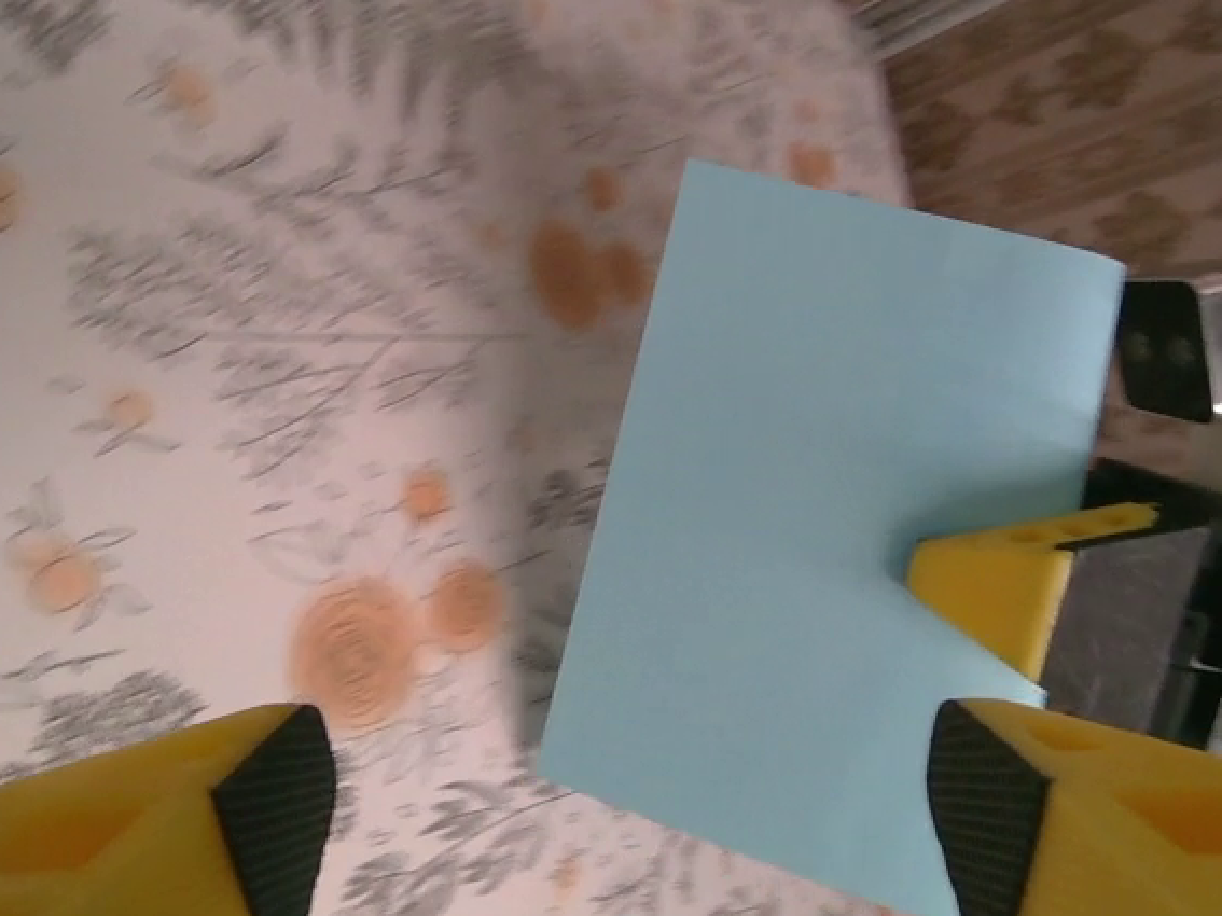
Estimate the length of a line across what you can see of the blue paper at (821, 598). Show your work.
True size ~ 18.6 cm
Opposite edges: (757, 856), (918, 214)
Apparent size = sqrt((918 - 757)**2 + (856 - 214)**2) = 662 px
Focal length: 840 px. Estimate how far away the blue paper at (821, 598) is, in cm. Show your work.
Distance = focal length * true size / apparent size = 840 * 18.6 / 662 = 23.6 cm
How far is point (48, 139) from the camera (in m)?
0.200
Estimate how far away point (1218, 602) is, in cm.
21.4
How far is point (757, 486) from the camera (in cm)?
23.6
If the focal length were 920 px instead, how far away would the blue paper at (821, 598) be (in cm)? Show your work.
Distance = focal length * true size / apparent size = 920 * 18.6 / 662 = 25.8 cm
